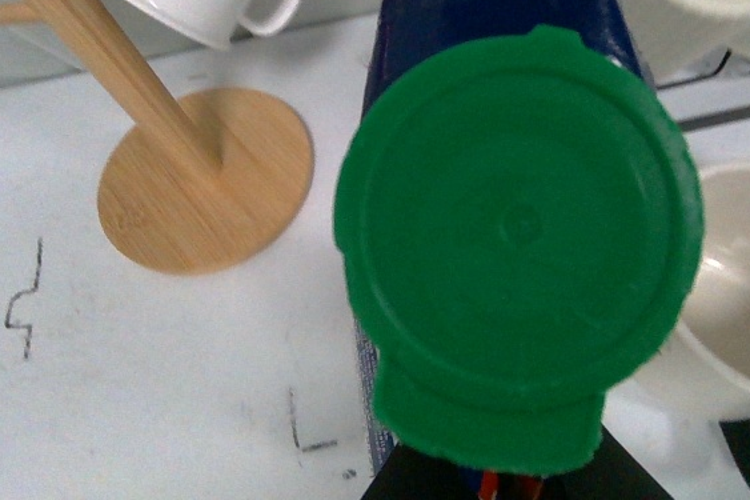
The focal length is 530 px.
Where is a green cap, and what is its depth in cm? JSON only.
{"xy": [520, 227], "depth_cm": 5.6}
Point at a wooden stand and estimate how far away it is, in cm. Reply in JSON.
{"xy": [208, 179], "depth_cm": 30.5}
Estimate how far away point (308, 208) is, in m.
0.311
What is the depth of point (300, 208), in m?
0.309
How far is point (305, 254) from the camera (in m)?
0.297
